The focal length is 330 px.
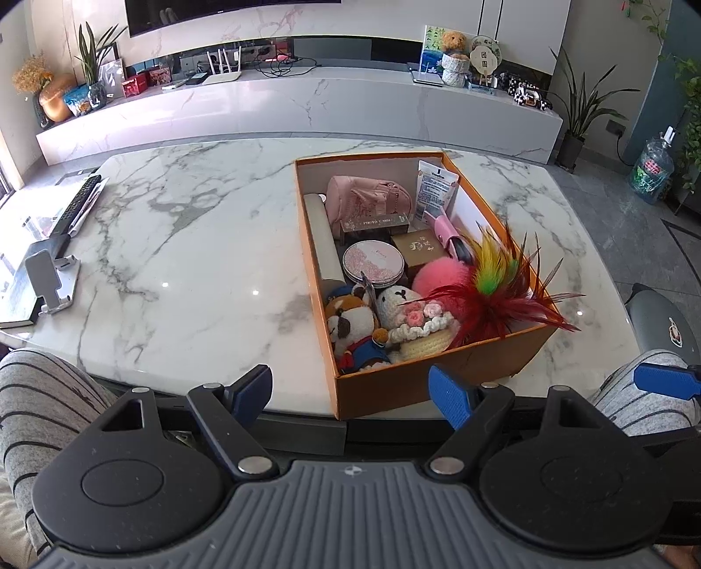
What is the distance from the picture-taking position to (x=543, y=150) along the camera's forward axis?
1405 mm

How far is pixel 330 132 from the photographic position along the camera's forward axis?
4.869ft

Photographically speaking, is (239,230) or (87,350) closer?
(87,350)

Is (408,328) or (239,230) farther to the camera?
(239,230)

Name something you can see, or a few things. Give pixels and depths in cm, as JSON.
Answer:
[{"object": "desk", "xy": [197, 244], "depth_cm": 44.6}]

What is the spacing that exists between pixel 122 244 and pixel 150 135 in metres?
1.480

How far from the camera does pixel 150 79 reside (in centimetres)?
134.0

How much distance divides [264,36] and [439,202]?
60.62 inches

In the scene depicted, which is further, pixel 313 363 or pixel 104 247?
pixel 104 247

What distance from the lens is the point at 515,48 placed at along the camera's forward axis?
1.172 meters

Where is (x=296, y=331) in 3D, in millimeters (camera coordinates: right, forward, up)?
(-64, 368, -44)

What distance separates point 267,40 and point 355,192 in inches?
59.31

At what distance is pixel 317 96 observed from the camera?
1328 millimetres

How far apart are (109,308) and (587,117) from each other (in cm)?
207.1

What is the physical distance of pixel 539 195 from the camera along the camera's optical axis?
57.5 centimetres

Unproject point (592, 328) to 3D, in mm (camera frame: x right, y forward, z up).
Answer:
(361, 395, -54)

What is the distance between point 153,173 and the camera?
57.1 centimetres

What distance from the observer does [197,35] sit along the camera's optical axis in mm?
1177
